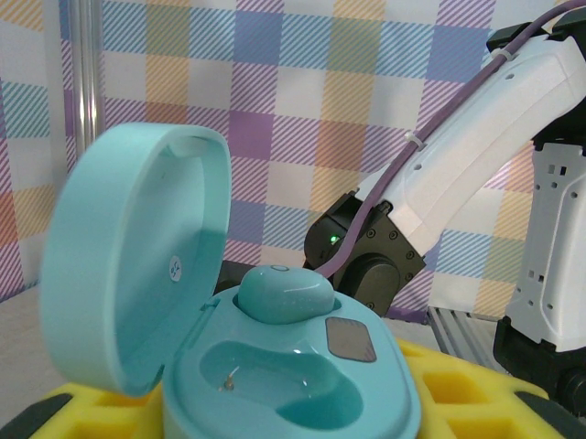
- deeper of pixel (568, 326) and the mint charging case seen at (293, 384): pixel (568, 326)
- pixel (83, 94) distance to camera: 70 centimetres
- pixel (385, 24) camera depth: 62 centimetres
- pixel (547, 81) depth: 25 centimetres
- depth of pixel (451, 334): 63 centimetres
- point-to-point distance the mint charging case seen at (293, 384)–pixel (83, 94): 80 centimetres
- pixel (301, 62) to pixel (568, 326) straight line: 56 centimetres
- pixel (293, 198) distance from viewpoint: 72 centimetres
